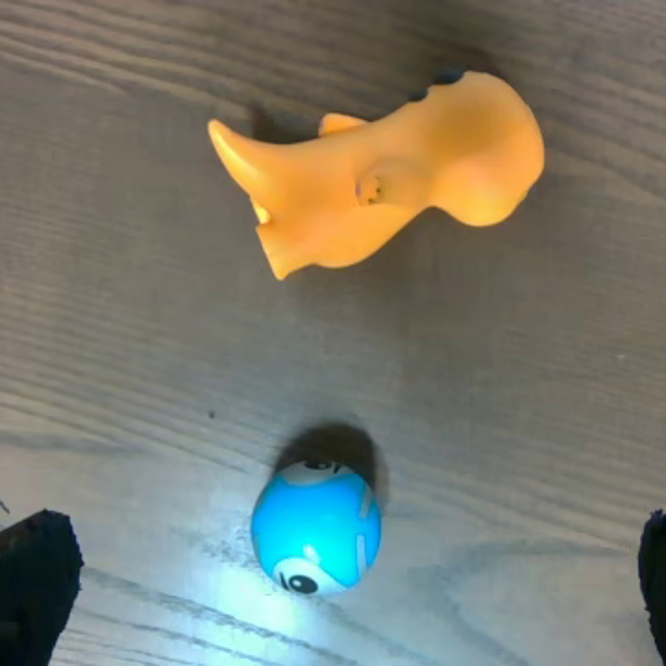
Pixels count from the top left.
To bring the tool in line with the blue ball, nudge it left.
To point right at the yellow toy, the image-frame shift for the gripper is up.
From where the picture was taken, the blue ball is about 25.2 cm away.
